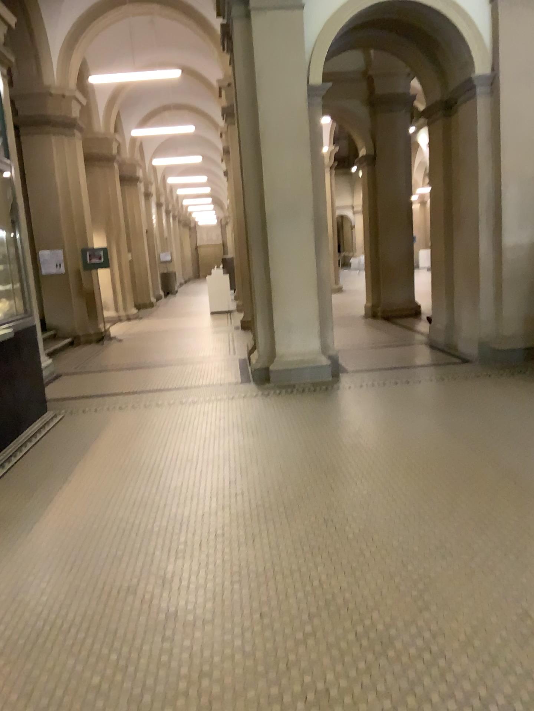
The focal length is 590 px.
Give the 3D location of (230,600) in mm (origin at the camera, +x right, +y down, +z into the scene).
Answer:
(-159, 1053, 2533)

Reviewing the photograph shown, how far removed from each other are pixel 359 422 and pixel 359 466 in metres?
1.00

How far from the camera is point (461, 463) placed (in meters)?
3.90

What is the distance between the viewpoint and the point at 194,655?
2.20m

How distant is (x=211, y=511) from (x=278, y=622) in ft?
3.76

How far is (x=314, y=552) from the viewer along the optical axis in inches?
113

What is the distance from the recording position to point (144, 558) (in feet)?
9.64

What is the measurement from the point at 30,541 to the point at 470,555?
227 centimetres

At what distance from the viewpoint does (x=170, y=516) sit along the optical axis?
3.40 metres

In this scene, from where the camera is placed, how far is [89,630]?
2396mm

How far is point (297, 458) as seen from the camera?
13.8 ft

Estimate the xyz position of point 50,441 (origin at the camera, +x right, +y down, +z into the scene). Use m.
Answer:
(-1.80, 0.73, 4.91)

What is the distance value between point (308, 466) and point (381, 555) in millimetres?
1265

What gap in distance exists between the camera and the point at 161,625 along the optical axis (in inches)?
94.4

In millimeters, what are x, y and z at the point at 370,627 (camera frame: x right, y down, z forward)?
(392, 1057, 2285)

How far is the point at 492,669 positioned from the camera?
6.64 feet
